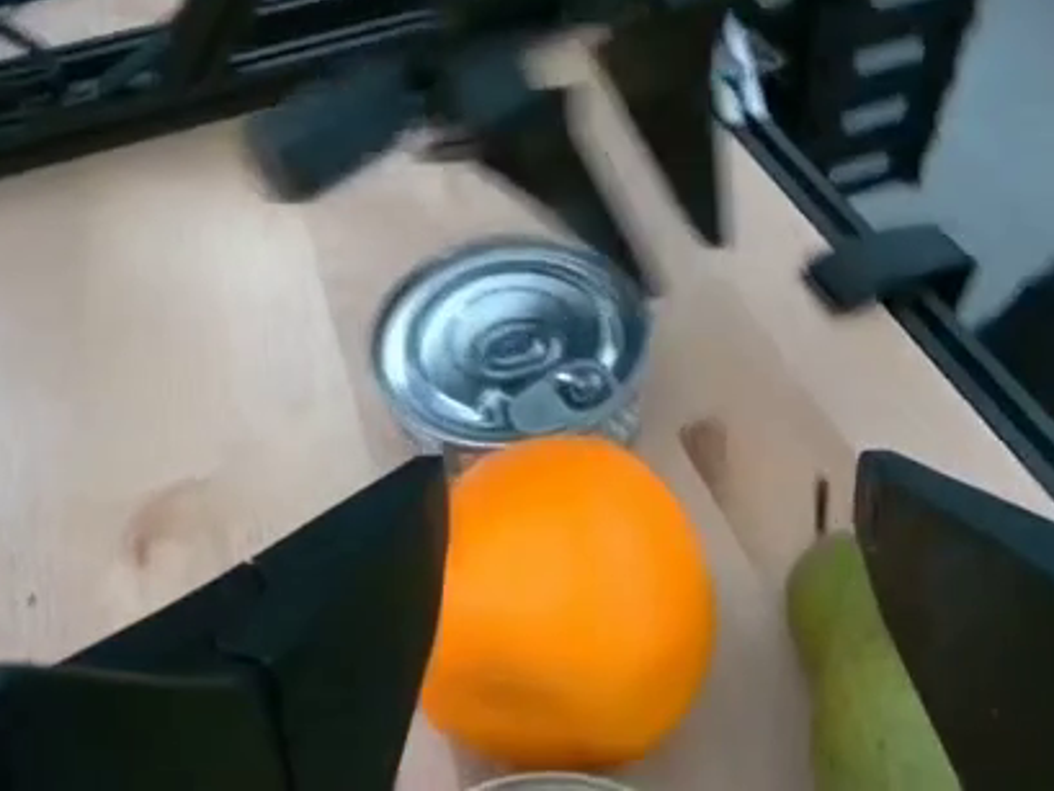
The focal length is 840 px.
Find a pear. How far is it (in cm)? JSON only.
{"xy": [880, 753], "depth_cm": 15.4}
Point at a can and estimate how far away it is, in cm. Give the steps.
Pixel: (511, 331)
Edges: (375, 370), (649, 325)
Size in the image = √((649 − 375)² + (370 − 325)²) = 278 px
Real size ≈ 7.8 cm
Distance from the camera = focal length × real size ÷ size in the image = 840 × 7.8 ÷ 278 = 23.6 cm
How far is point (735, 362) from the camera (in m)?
0.29
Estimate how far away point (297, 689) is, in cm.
6.2
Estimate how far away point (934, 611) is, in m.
0.09
